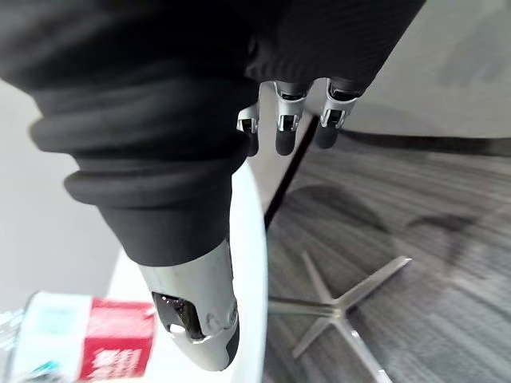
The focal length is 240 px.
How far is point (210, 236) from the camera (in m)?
0.067
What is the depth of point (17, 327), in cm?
16.9
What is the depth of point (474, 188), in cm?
52.4
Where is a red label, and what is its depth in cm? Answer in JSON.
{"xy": [117, 345], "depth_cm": 18.6}
